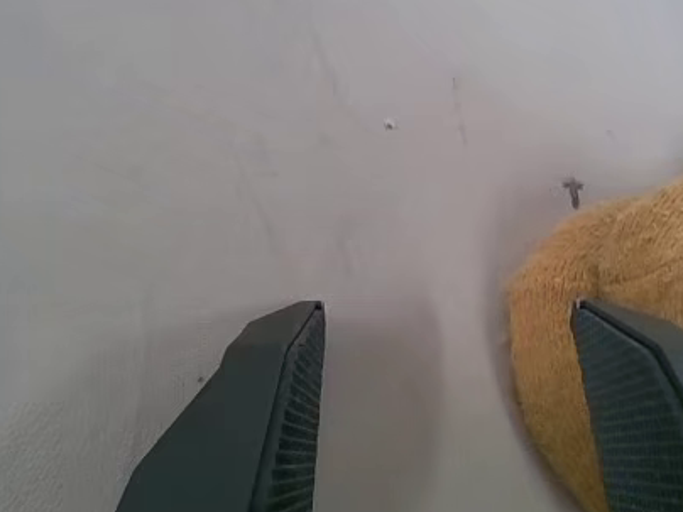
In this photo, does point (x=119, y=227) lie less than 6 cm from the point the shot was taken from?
no
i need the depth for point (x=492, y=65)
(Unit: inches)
6.1 in
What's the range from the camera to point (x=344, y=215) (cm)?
11.6 cm
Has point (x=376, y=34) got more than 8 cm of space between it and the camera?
yes
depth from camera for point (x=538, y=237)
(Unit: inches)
5.3 in
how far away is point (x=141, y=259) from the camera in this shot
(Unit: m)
0.095 m
